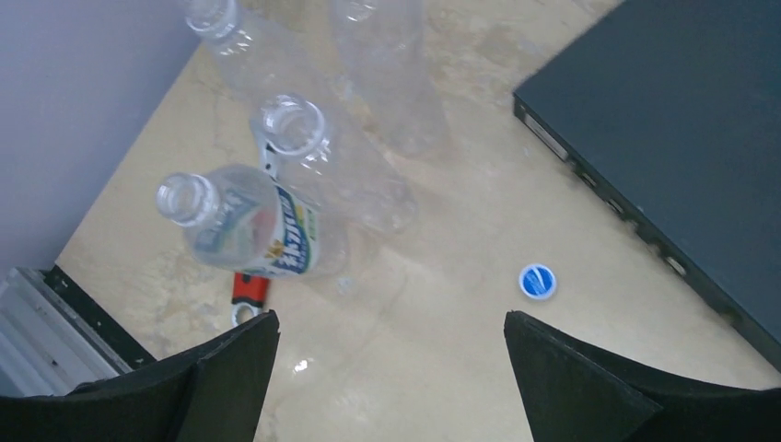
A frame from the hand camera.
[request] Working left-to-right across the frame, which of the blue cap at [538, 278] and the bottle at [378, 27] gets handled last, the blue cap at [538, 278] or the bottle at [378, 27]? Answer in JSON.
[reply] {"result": "the blue cap"}
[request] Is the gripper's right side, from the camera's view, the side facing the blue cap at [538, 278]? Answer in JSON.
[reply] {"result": "yes"}
